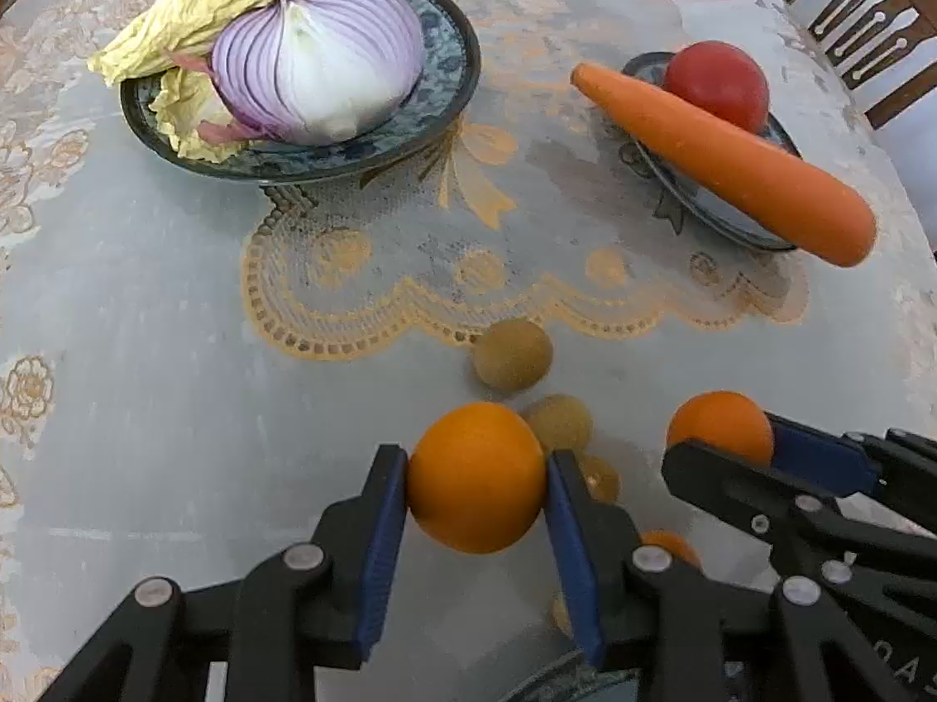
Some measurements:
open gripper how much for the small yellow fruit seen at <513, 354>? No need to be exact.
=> 3 centimetres
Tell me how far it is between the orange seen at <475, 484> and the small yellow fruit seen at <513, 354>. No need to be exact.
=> 7 centimetres
